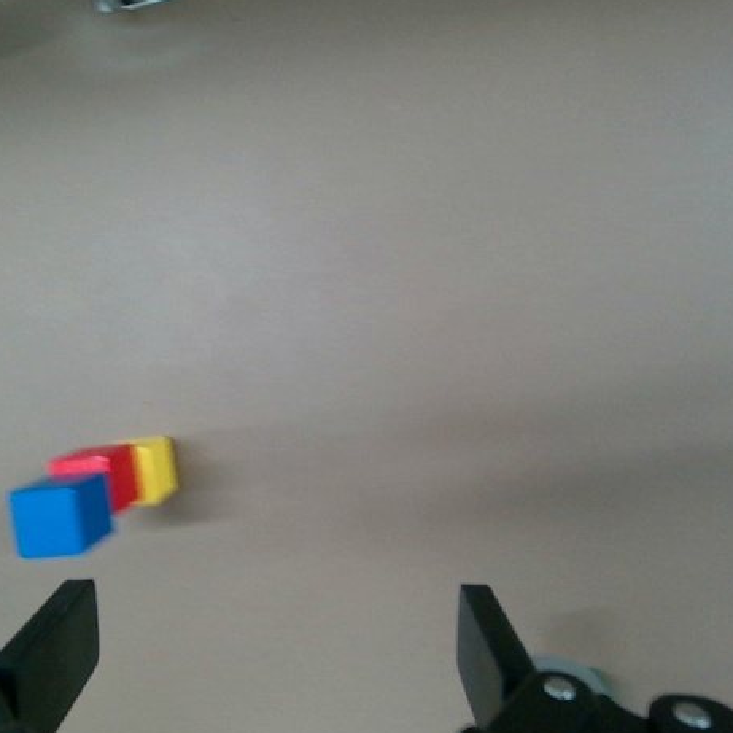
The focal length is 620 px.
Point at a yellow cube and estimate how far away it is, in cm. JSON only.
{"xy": [153, 452], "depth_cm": 52.3}
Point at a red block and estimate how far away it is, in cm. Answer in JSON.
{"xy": [107, 460], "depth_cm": 46.9}
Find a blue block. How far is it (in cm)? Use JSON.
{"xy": [61, 515], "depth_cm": 41.8}
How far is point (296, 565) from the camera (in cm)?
56.2
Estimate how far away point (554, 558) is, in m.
0.531
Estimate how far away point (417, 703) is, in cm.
56.2
